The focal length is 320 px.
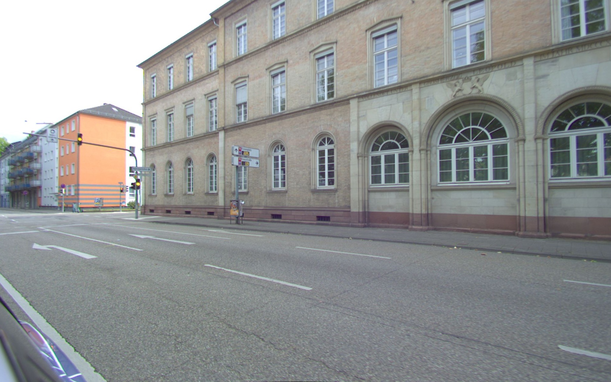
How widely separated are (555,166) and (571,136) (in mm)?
983

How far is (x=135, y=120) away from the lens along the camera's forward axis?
45051mm

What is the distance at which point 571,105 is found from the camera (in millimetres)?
10037

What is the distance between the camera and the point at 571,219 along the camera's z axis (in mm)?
9914

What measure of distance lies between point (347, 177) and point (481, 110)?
589 centimetres

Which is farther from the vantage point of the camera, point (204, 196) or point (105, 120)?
point (105, 120)

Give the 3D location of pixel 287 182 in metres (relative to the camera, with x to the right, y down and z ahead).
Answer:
(-0.72, -0.37, 17.21)

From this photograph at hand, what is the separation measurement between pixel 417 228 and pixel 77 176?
141 feet

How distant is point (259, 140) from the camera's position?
61.4ft

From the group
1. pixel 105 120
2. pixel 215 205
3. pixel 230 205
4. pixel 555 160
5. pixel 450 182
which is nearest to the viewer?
pixel 555 160

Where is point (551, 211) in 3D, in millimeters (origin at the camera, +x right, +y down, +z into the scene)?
(8024, 661, 10182)

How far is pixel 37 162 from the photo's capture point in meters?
56.6

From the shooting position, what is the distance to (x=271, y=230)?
14.6m

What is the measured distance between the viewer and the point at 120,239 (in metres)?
11.9

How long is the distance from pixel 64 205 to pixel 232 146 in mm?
31456

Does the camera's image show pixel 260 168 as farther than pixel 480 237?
Yes

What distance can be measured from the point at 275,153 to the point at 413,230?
8.88 meters

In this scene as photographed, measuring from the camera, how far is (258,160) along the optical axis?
60.2 feet

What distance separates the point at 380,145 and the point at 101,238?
12.0m

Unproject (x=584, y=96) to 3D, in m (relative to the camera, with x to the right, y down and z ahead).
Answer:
(8.64, -2.76, 9.67)

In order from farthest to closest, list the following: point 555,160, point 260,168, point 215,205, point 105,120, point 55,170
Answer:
point 55,170 > point 105,120 > point 215,205 > point 260,168 > point 555,160

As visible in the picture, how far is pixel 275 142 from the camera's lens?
1791 centimetres

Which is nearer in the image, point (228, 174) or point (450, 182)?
point (450, 182)
